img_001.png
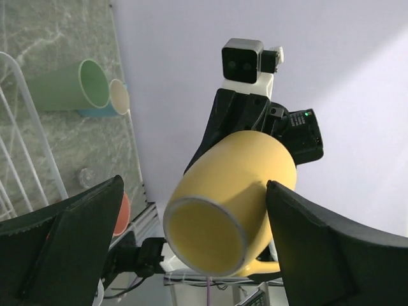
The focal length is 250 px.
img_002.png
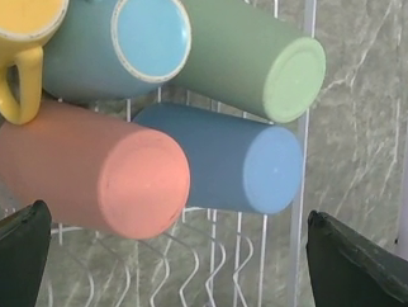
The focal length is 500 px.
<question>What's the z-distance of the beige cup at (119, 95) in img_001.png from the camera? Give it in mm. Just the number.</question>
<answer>602</answer>
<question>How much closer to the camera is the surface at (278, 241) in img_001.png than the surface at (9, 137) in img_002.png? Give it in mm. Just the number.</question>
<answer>200</answer>
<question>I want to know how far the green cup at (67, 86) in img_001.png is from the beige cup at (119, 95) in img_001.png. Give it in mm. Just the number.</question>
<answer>190</answer>
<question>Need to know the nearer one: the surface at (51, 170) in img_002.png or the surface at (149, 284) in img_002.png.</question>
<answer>surface at (51, 170) in img_002.png</answer>
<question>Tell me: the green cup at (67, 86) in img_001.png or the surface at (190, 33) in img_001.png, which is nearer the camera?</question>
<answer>green cup at (67, 86) in img_001.png</answer>
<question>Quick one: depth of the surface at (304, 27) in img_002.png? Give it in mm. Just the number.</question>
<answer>586</answer>
